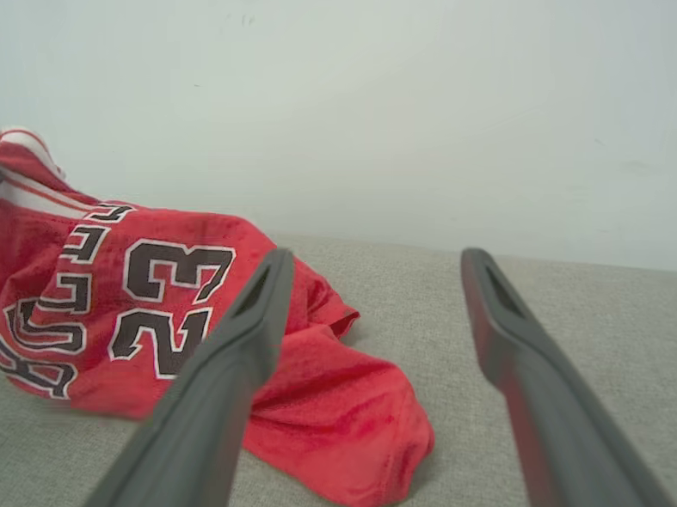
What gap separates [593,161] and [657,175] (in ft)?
0.273

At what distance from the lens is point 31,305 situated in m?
0.270

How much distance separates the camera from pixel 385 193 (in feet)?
2.108

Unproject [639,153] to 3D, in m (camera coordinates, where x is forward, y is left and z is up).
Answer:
(0.510, -0.395, 0.132)

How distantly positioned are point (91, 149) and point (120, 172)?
2.64 inches

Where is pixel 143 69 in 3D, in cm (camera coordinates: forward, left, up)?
(68.7, 31.6, 30.0)

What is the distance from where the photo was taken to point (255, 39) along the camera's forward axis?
0.606 m

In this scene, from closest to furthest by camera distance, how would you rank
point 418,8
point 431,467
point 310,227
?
point 431,467, point 418,8, point 310,227

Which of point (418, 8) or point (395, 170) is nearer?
point (418, 8)

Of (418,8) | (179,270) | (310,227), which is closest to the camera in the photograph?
(179,270)

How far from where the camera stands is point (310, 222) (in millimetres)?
705

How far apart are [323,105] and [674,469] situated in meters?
0.564

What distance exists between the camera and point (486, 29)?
50.7 cm

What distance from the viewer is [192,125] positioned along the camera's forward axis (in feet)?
2.301

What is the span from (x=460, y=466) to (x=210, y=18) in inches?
25.88

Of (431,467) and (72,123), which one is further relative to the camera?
(72,123)

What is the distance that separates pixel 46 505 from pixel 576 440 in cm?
27.1

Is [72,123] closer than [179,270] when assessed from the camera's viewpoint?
No

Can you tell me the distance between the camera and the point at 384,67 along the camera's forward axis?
1.856 ft

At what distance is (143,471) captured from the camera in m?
0.060

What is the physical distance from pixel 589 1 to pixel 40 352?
2.073 ft

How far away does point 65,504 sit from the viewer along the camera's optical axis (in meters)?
0.225

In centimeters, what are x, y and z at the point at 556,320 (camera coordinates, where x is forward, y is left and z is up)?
(32.7, -17.6, -5.4)
